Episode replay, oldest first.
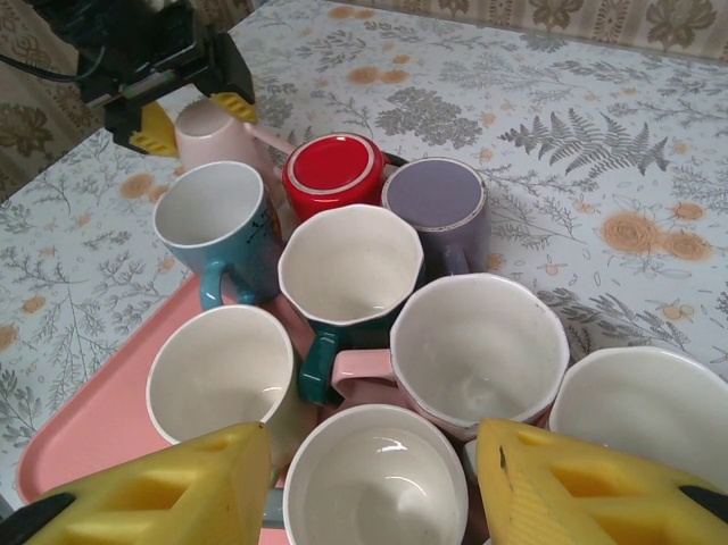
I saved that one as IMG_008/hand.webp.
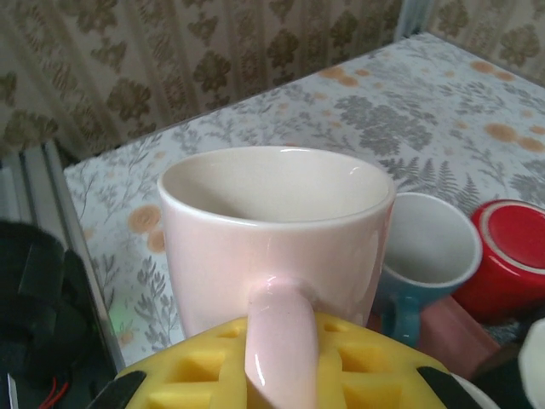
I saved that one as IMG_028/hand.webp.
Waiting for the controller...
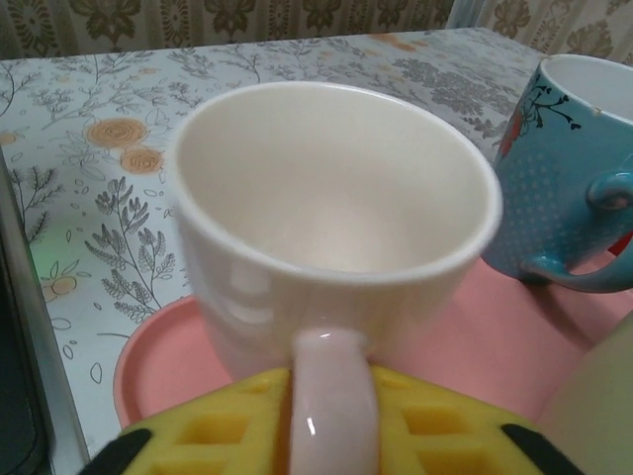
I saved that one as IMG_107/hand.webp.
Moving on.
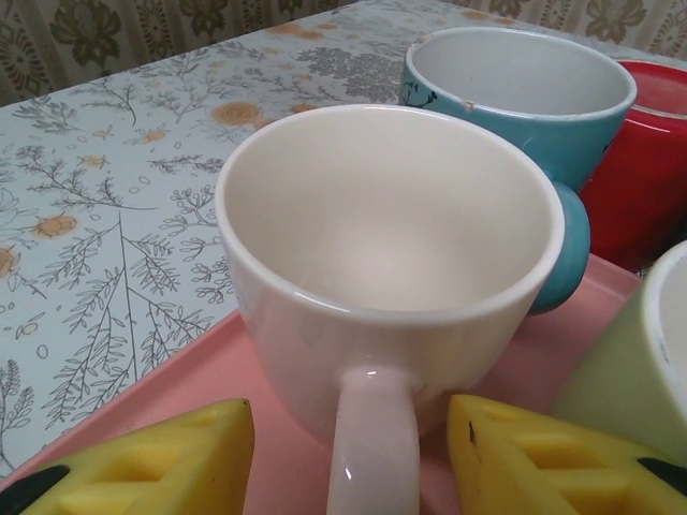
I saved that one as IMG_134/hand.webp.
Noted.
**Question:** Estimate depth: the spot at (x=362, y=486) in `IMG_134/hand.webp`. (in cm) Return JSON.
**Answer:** {"value_cm": 6.9}

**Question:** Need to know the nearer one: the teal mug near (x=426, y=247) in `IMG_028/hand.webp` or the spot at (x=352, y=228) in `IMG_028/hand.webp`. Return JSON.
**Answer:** {"value": "spot at (x=352, y=228) in `IMG_028/hand.webp`"}

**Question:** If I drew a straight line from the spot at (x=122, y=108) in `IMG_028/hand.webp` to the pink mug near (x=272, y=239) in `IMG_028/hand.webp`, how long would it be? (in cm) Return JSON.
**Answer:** {"value_cm": 52.0}

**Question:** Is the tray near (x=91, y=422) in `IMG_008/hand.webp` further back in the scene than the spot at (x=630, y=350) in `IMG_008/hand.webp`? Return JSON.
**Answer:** {"value": true}

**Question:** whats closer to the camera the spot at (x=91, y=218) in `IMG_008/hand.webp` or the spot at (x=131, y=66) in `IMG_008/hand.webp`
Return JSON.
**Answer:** {"value": "spot at (x=131, y=66) in `IMG_008/hand.webp`"}

